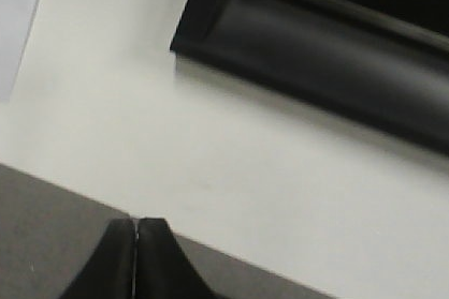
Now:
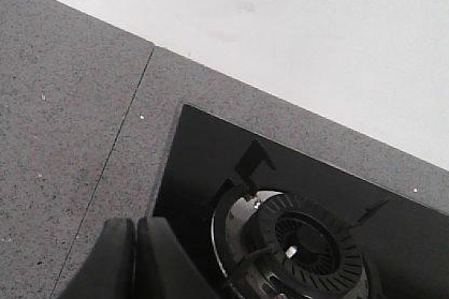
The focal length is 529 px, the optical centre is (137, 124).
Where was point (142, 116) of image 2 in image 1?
hidden
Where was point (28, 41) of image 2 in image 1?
[22, 218]
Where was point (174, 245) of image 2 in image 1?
on the gripper
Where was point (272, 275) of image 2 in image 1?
out of view
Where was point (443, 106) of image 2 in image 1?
[376, 263]
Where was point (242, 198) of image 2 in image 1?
out of view
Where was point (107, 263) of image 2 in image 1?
on the gripper
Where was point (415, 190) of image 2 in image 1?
out of view
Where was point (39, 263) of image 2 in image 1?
out of view
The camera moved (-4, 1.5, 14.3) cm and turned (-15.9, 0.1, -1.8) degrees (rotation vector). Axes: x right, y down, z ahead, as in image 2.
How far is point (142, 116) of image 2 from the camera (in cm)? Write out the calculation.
In image 1: hidden, so can't triangulate
Depth ≈ 61.8 cm
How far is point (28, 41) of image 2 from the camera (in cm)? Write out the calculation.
In image 1: (22, 218)
Lens distortion: small
Without the rotation = (22, 218) rotated by (15.9, -0.1, 1.8) degrees = (22, 66)
Disparity in y = 66 - 41 = 25 px
Pixels from centre = 66 - 124 = -58 px
Depth = (focal length · move down - pixels from centre · move ahead) / disparity = (529 · 1.5 - (-58) · 14.3) / 25 = (793.5 - (-829.4)) / 25 = 1622.9 / 25 = 64.9 cm
